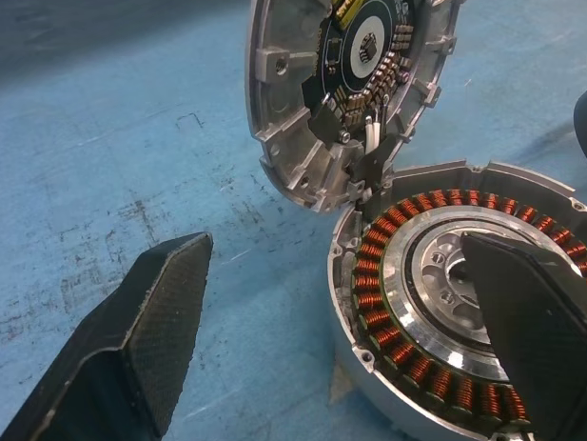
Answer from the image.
**Question:** At what distance from the camera does the spot at x=13, y=282 appear? Tell me briefly.
**Answer:** 160 millimeters, roughly.

**Question:** Which is the more faraway one, the spot at x=341, y=189 or the spot at x=425, y=153? Tell me briefly.
**Answer:** The spot at x=425, y=153, it's more distant.

**Question:** Please identify which of the spot at x=244, y=176 and the spot at x=207, y=390 is nearest the camera. Tell me briefly.
**Answer:** The nearer one is the spot at x=207, y=390.

